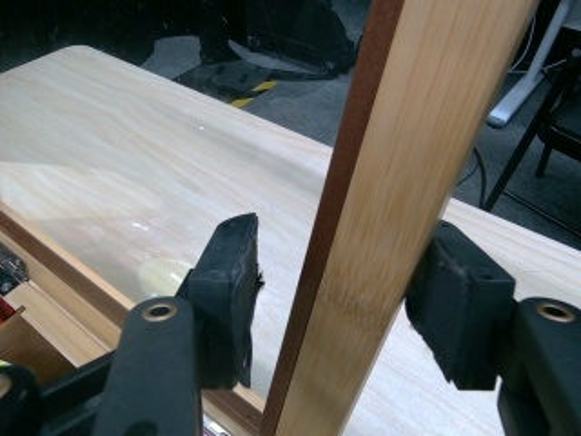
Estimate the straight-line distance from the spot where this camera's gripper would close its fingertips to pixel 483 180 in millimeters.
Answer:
1317

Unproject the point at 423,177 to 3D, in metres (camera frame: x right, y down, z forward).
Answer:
(0.023, -0.007, 0.069)

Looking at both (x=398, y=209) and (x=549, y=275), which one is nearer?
(x=398, y=209)

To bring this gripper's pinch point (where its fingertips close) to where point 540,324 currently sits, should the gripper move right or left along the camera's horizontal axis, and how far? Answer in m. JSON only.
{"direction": "right", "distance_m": 0.030}

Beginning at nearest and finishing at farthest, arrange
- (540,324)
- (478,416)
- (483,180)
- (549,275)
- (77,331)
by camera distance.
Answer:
(540,324) → (77,331) → (478,416) → (549,275) → (483,180)

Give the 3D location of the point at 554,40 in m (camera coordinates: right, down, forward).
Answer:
(1.011, -0.677, 1.480)

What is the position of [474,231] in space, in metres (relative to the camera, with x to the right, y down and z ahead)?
(0.145, 0.011, 0.307)

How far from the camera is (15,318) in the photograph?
17.9 cm

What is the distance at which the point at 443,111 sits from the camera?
65 millimetres

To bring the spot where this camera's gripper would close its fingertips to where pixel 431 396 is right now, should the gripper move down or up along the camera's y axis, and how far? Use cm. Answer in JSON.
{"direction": "down", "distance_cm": 9.5}

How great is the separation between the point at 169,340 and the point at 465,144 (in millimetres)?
58

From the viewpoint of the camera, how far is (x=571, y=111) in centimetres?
78.6

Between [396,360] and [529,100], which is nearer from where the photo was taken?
[396,360]

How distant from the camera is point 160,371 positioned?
2.17 inches

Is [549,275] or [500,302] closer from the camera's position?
[500,302]

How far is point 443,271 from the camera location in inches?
3.04

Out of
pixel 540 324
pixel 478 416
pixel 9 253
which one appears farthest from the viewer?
pixel 478 416

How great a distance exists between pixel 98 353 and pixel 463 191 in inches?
49.32

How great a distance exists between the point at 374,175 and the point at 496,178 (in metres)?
1.375

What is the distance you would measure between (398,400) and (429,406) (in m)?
0.017

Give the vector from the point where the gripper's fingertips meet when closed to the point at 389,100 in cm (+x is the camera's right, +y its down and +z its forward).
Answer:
(0.6, -2.8, -4.5)

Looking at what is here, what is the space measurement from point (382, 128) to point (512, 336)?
0.043 m

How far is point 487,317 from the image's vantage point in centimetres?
7.1

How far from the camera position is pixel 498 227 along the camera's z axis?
0.310 meters

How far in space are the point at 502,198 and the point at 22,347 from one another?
127.8cm

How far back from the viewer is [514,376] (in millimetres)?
67

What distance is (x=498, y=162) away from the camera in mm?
1323
